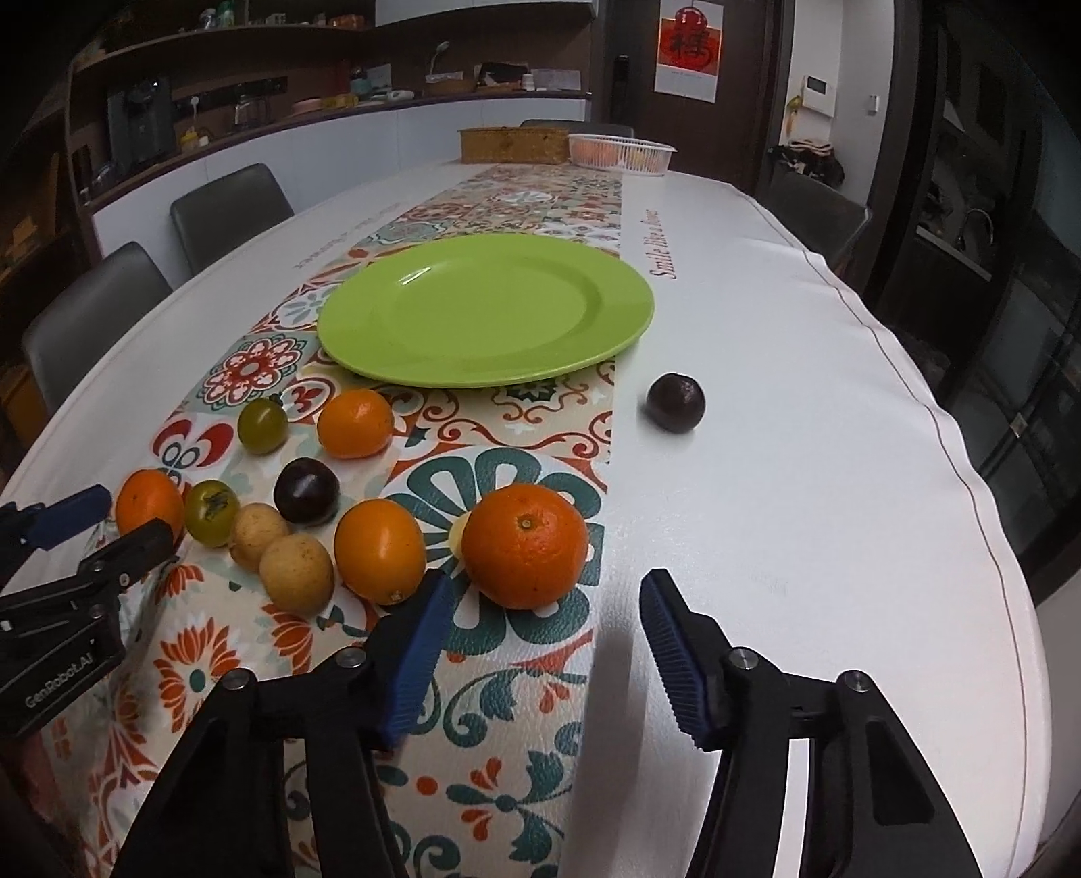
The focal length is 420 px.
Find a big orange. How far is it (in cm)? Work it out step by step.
Pixel: (523, 537)
Edges: (477, 504), (572, 588)
Apparent size = sqrt((572 - 477)**2 + (588 - 504)**2) = 127 px
True size ~ 3.9 cm
Depth = focal length * true size / apparent size = 420 * 3.9 / 127 = 12.9 cm
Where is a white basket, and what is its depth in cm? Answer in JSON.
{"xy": [591, 150], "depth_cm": 74.8}
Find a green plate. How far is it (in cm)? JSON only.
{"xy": [474, 309], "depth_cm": 25.8}
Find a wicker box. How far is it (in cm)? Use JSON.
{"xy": [482, 144], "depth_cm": 78.2}
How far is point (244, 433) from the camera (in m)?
0.164
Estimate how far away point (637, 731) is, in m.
0.108
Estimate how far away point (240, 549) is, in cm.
12.1
